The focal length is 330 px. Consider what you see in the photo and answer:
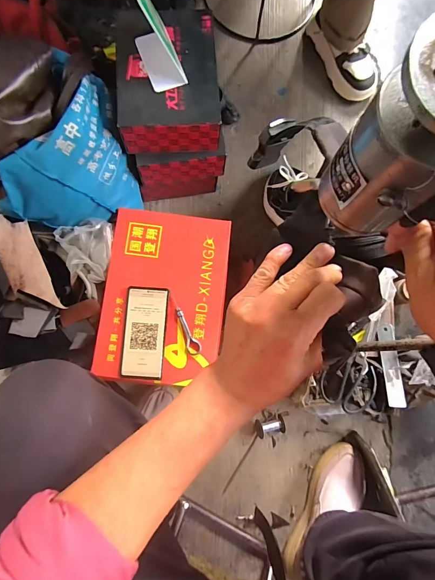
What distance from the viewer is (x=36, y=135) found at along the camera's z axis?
0.48 m

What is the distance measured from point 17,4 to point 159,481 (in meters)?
0.79

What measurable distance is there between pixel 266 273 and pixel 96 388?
0.20m

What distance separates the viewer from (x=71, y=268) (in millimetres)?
563

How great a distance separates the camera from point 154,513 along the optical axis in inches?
9.93

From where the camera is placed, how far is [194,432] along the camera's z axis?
0.27m

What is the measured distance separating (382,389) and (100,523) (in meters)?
0.56

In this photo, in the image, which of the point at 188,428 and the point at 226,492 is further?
the point at 226,492

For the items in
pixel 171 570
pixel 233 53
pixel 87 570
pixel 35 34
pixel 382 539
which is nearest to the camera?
pixel 87 570

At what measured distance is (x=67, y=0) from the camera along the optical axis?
0.64 m

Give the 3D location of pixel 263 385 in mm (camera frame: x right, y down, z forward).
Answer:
(38, 79, 270)

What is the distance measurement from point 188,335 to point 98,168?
1.051 ft

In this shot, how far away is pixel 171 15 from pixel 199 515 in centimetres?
89.2

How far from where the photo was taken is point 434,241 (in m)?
0.24

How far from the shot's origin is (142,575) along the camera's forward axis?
11.85 inches

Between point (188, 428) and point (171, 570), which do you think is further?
point (171, 570)

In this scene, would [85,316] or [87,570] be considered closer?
[87,570]

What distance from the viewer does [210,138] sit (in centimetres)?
56.1

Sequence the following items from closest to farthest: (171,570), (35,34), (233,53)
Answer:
(171,570) → (35,34) → (233,53)

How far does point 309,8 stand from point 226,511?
1.12m

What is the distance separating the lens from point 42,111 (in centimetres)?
47.3

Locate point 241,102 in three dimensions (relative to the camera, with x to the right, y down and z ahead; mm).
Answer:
(56, -432, 759)

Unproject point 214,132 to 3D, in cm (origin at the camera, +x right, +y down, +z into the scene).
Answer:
(-0.6, -26.4, 55.0)
